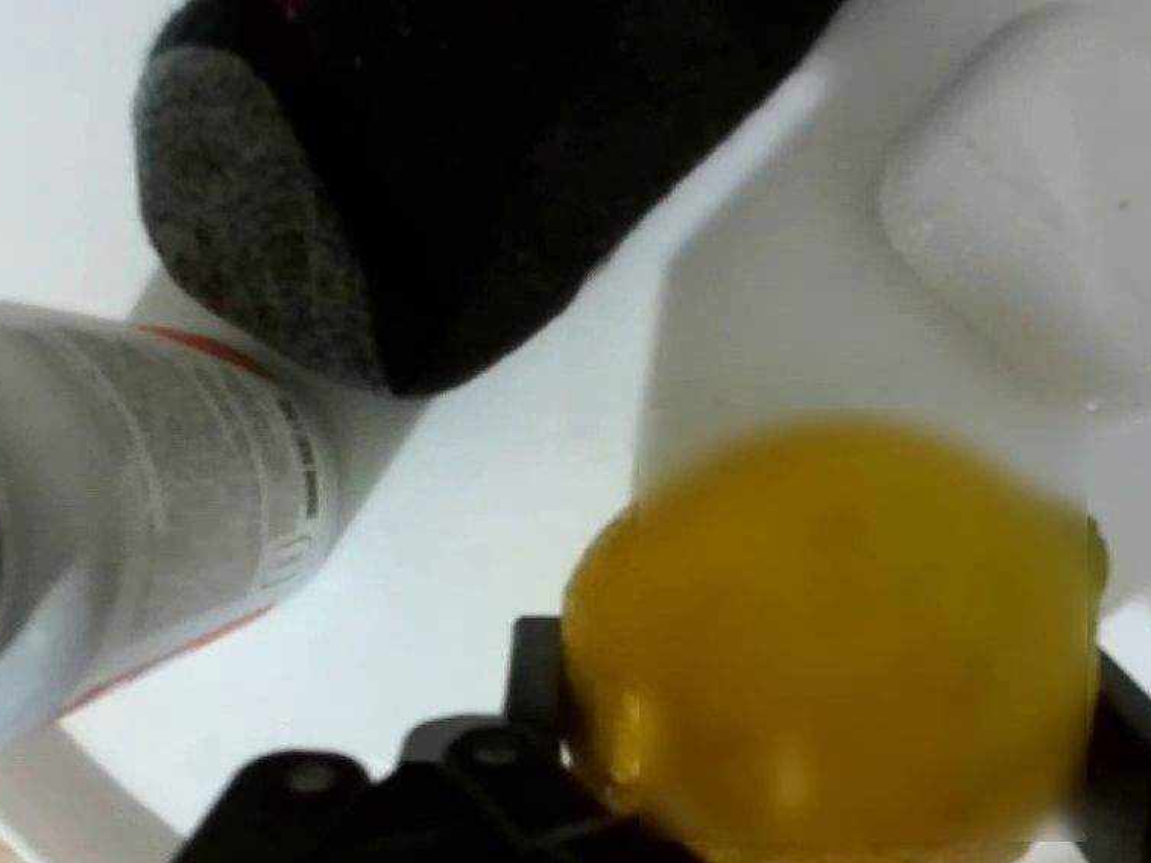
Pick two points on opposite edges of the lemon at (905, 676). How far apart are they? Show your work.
Actual span ≈ 6.7 cm
Opposite edges: (563, 649), (1095, 692)
Span in the image = √((1095 − 563)² + (692 − 649)²) = 534 px
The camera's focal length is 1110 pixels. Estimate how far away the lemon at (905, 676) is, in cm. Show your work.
Depth = focal length × actual span ÷ span in the image = 1110 × 6.7 ÷ 534 = 13.9 cm
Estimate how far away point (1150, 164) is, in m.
0.164
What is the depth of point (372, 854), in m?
0.110
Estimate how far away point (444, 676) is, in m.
0.199
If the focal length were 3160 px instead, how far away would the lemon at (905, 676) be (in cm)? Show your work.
Depth = focal length × actual span ÷ span in the image = 3160 × 6.7 ÷ 534 = 39.6 cm
